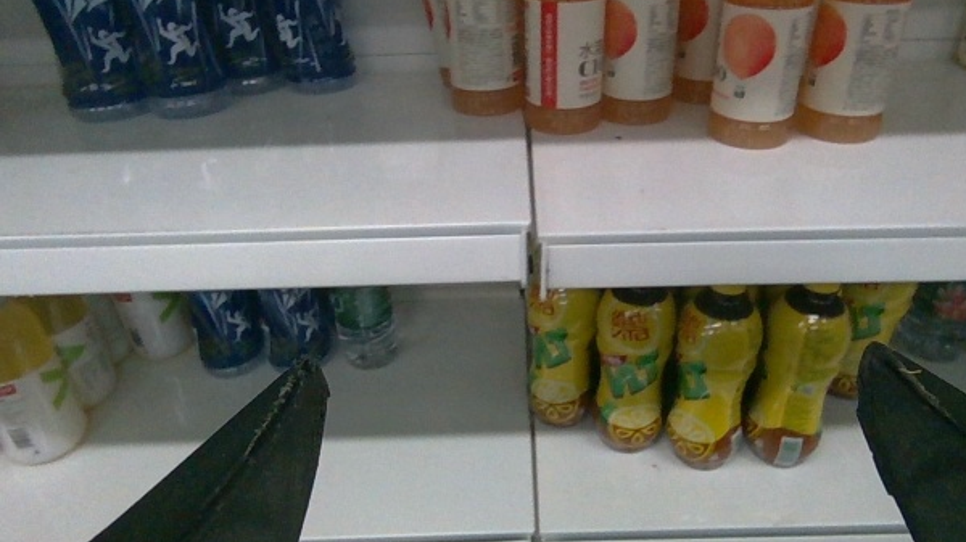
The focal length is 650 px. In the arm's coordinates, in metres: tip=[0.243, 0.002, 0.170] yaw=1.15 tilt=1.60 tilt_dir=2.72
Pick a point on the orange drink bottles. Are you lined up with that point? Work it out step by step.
Orange drink bottles: pixel (755, 16)
Where the gripper would land if lowered vertically: below the image
Offset right in the image ≈ 0.150 m
Offset up in the image ≈ 0.387 m
Image right, in the arm's axes = (cos(yaw), sin(yaw)) = (cos(1.15), sin(1.15)) = (0.408, 0.913)
Image up, in the arm's axes = (-sin(yaw), cos(yaw)) = (-0.913, 0.408)
Move = offset right · image right + offset up · image up = 0.150 · (0.408, 0.913) + 0.387 · (-0.913, 0.408) = (-0.292, 0.295) m
New position = tip + move = (0.243, 0.002) + (-0.292, 0.295) = (-0.049, 0.297) m
Length of the move = √((-0.292)² + 0.295²) = 0.415 m
Lined up (within 0.02 m)? 0.415 ≥ 0.02, so no
